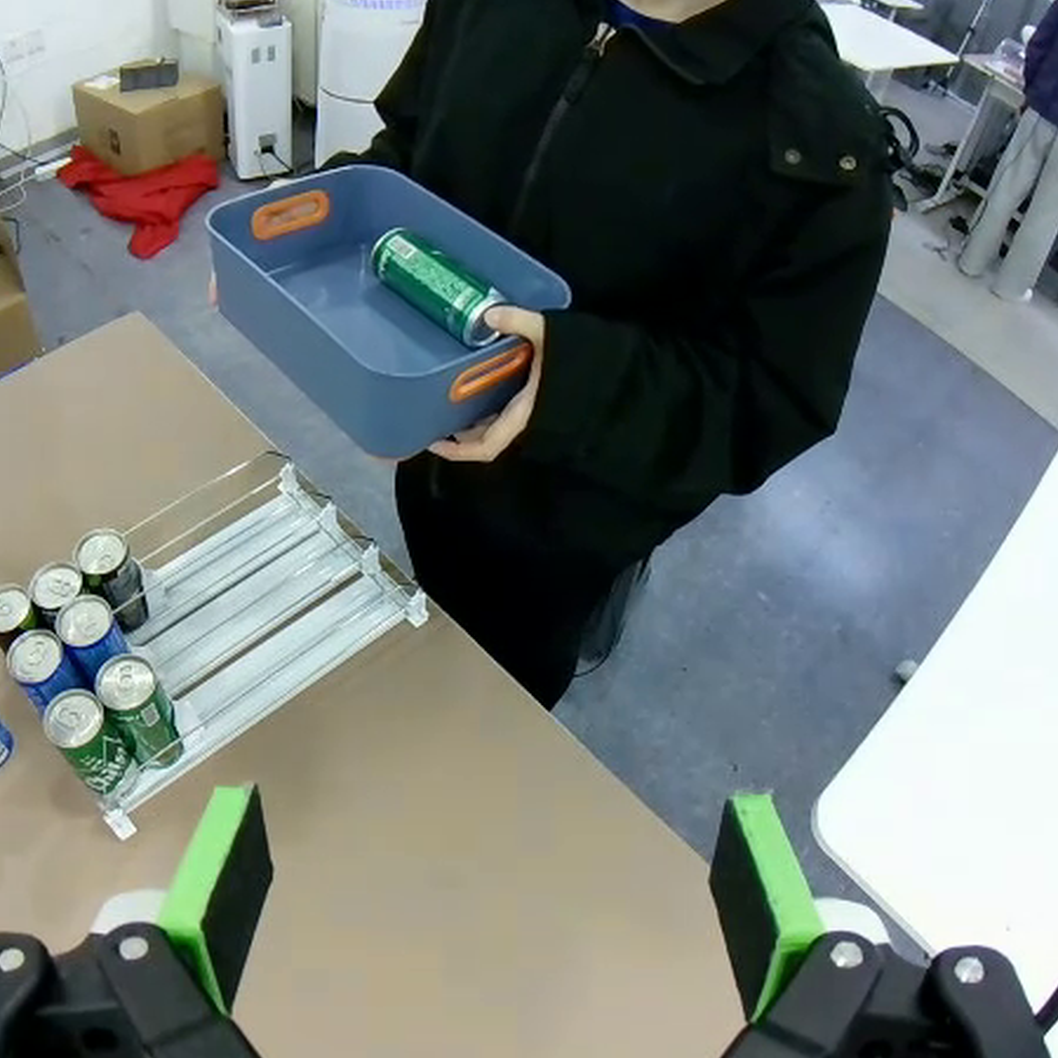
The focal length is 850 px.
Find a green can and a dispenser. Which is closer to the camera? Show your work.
Green can: pixel (433, 285), depth ~ 69.2 cm
Dispenser: pixel (273, 607), depth ~ 85.8 cm
Compare the depths: 69.2 < 85.8
Closer to the camera: green can
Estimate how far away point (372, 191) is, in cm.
73.1
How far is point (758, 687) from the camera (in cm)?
188.4
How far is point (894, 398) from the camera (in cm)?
256.3
